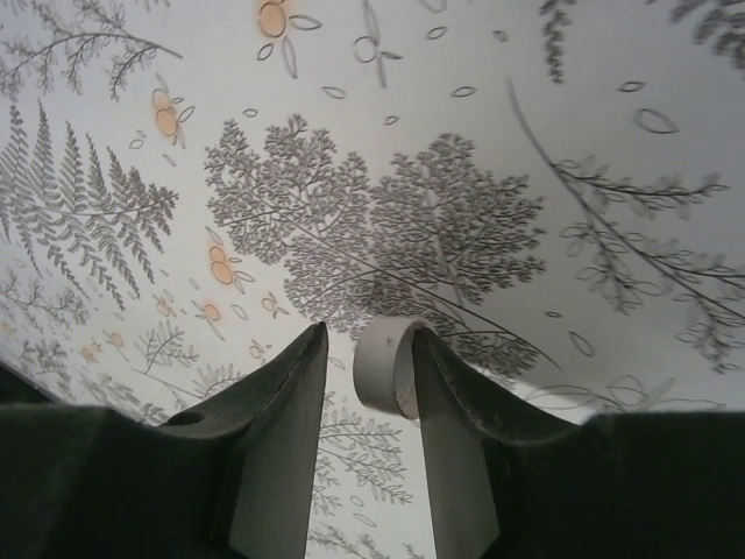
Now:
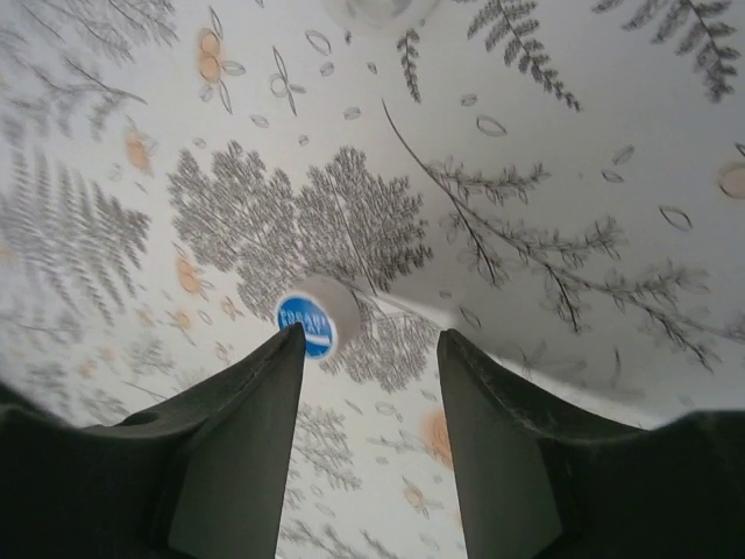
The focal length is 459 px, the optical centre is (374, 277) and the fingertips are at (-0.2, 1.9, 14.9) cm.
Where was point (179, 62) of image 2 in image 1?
[231, 8]
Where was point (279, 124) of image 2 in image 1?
[361, 97]
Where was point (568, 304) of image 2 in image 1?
[716, 339]
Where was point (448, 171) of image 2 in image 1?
[585, 173]
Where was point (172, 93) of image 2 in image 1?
[218, 48]
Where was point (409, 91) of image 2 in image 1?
[547, 69]
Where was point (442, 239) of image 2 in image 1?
[561, 251]
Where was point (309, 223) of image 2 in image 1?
[385, 217]
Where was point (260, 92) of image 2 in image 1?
[338, 55]
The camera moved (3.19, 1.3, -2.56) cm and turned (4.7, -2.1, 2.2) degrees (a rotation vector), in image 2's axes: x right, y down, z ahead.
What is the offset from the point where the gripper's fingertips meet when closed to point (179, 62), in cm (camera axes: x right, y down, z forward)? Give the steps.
Match in image 1: (231, 8)
Lens distortion: small
With the camera's turn undone = (231, 8) rotated by (-4.7, 2.1, -2.2) degrees = (246, 64)
Parallax in x = 246 − 179 = 67 px
Pixels from centre = 246 − 374 = -128 px
Depth = (focal length × move right − pixels from centre × move ahead) / parallax = (459 × 3.19 − (-128) × (-2.56)) / 67 = (1464.21 − 327.68) / 67 = 1136.53 / 67 = 17.0 cm
Right of the camera = (x − centre x) × depth / focal length = (179 − 374) × 17.0 / 459 = -7.2 cm
Down from the camera = (y − centre y) × depth / focal length = (62 − 277) × 17.0 / 459 = -8.0 cm
From the fingertips = (right, down, depth) − fingertips = (-7.2, -8.0, 17.0) − (-0.2, 1.9, 14.9) = (-7.0, -9.9, 2.1) cm
Would closing now pinch that exact spot? no
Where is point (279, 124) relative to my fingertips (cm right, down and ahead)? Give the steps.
Match in image 1: (361, 97)
Lens distortion: small
With the camera's turn undone = (361, 97) rotated by (-4.7, 2.1, -2.2) degrees = (372, 140)
Parallax in x = 372 − 279 = 93 px
Pixels from centre = 372 − 374 = -2 px
Depth = (focal length × move right − pixels from centre × move ahead) / parallax = (459 × 3.19 − (-2) × (-2.56)) / 93 = (1464.21 − 5.12) / 93 = 1459.09 / 93 = 15.7 cm
Right of the camera = (x − centre x) × depth / focal length = (279 − 374) × 15.7 / 459 = -3.2 cm
Down from the camera = (y − centre y) × depth / focal length = (124 − 277) × 15.7 / 459 = -5.2 cm
From the fingertips = (right, down, depth) − fingertips = (-3.2, -5.2, 15.7) − (-0.2, 1.9, 14.9) = (-3.0, -7.1, 0.8) cm
Would closing now pinch that exact spot? no
